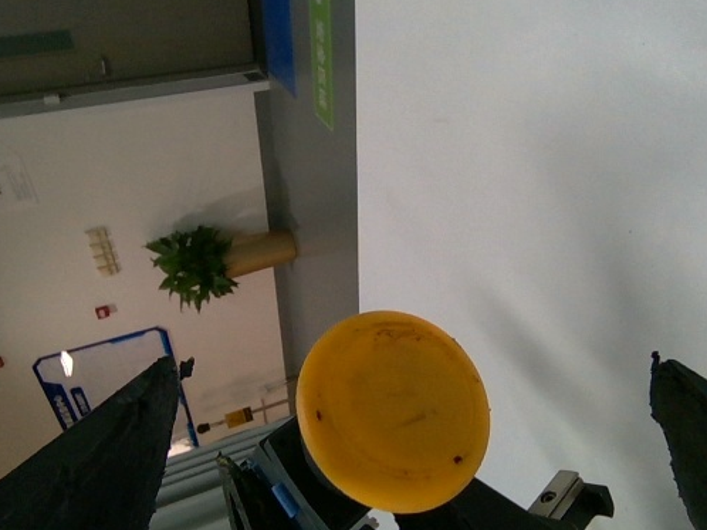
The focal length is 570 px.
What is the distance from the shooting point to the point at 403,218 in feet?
1.35

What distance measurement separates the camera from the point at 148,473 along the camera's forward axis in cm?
8.8

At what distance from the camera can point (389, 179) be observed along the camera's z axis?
1.375 feet

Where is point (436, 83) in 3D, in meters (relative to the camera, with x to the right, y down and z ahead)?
(0.048, -0.106, 0.325)

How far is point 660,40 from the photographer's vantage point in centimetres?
18.5

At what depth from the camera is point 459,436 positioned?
10.1 centimetres

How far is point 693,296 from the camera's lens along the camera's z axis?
201 mm

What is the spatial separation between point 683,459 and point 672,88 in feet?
0.47

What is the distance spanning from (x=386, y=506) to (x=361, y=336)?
3.0cm

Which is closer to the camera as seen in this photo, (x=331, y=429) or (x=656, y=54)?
(x=331, y=429)

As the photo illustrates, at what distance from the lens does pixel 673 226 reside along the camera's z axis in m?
0.20

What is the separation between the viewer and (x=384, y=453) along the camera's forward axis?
0.319 ft

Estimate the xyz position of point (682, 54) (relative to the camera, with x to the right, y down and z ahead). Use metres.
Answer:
(0.107, -0.069, 0.180)

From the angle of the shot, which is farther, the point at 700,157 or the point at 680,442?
the point at 700,157

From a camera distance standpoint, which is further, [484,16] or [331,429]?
[484,16]

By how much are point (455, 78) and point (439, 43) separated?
0.92 inches

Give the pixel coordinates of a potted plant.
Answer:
(200, 263)

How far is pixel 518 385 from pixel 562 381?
4.2cm
